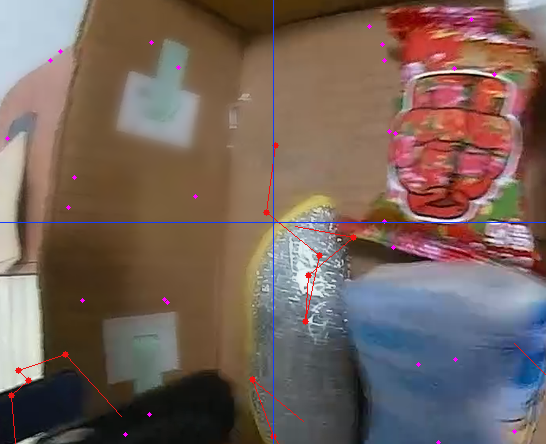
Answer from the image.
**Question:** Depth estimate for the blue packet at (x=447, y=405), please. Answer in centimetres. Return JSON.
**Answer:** {"estimate_cm": 14.9}

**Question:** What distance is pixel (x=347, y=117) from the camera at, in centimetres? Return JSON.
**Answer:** {"estimate_cm": 23.9}

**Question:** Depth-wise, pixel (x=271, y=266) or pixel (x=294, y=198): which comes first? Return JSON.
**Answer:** {"estimate": "pixel (x=271, y=266)"}

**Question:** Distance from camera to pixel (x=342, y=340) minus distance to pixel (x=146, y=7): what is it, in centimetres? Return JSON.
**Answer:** {"estimate_cm": -2.9}

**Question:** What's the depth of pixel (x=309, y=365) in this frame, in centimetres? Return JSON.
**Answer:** {"estimate_cm": 18.2}

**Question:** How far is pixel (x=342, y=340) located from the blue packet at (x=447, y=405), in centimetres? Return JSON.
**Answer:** {"estimate_cm": 4.9}

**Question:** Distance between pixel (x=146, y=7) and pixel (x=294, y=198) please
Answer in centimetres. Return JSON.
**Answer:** {"estimate_cm": 12.5}

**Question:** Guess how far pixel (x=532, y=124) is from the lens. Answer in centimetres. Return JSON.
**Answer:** {"estimate_cm": 16.1}

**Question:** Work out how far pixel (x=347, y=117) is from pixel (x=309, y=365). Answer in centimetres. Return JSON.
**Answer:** {"estimate_cm": 12.4}

